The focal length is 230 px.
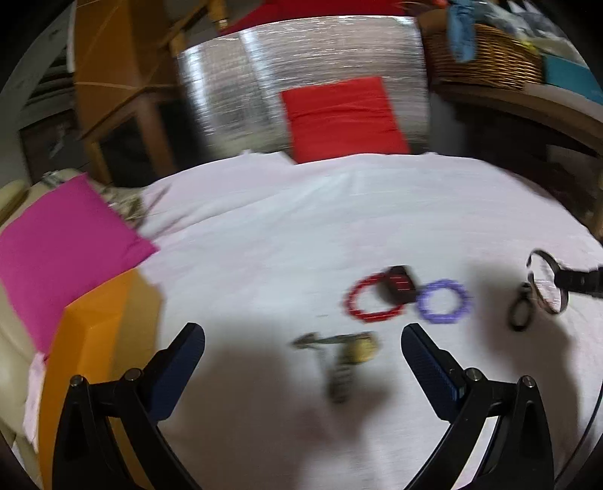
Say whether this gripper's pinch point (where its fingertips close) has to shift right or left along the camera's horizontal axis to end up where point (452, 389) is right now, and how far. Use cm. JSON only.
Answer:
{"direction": "right", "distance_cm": 5.1}

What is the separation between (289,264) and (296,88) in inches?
31.41

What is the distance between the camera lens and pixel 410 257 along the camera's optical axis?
0.837 feet

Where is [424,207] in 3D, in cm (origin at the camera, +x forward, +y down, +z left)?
(33.4, -8.3, -20.1)

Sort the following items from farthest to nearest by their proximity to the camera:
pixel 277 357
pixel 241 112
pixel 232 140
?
pixel 232 140 → pixel 241 112 → pixel 277 357

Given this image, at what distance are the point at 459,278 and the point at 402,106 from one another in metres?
0.887

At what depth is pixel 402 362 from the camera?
0.165 metres

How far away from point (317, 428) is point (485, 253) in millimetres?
278

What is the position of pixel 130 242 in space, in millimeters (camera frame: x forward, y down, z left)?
(404, -35, 373)

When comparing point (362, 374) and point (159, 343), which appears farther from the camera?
point (159, 343)

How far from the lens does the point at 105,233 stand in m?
0.367

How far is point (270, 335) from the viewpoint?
0.218 meters

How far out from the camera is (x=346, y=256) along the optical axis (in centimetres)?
28.2

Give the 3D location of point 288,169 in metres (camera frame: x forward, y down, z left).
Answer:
(0.546, -0.224, 0.033)

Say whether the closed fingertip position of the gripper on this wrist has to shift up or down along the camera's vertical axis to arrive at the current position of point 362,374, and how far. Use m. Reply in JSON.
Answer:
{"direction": "down", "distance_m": 0.059}

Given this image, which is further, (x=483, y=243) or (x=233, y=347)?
(x=483, y=243)

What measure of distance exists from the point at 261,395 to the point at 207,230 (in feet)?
1.184

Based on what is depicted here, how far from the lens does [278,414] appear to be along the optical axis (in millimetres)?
154

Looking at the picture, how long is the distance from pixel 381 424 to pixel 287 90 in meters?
1.010

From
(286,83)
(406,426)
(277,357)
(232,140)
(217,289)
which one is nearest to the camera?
(406,426)

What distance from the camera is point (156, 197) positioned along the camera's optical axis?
517 mm

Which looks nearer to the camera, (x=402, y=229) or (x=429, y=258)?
(x=429, y=258)

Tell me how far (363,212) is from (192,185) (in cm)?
43.4

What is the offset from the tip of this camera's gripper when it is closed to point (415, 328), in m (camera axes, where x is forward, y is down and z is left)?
(-0.034, -0.002, -0.054)

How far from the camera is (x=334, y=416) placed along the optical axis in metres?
0.145

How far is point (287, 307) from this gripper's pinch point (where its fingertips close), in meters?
0.114

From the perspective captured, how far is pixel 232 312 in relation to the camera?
0.820 feet
